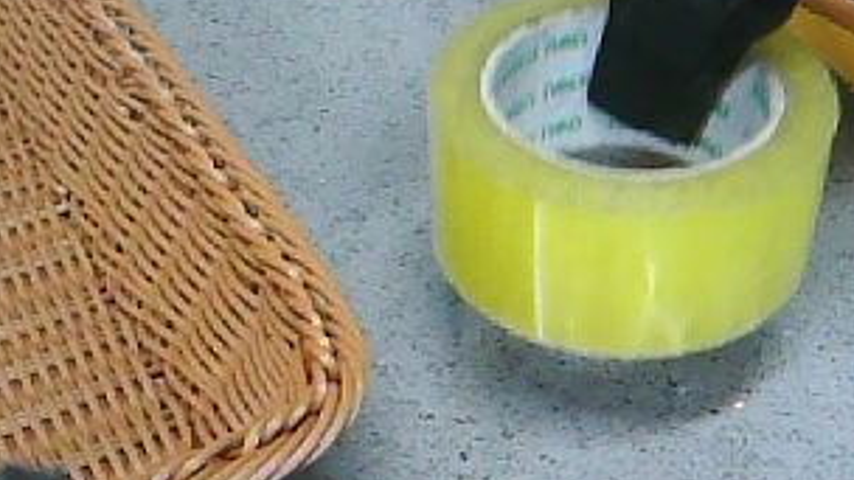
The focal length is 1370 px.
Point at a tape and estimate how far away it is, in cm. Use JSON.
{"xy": [605, 240], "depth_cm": 34.7}
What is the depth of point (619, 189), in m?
0.346
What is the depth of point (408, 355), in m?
0.422
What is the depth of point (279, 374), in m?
0.355
